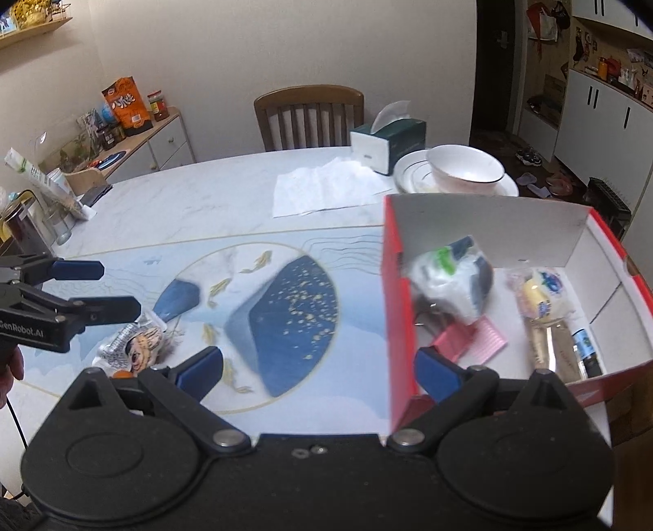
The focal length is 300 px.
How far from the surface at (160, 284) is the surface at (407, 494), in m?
0.439
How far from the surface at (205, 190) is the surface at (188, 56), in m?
0.895
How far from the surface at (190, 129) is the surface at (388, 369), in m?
1.378
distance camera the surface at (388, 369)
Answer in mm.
286
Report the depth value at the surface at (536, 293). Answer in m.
0.273
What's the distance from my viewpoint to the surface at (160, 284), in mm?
402
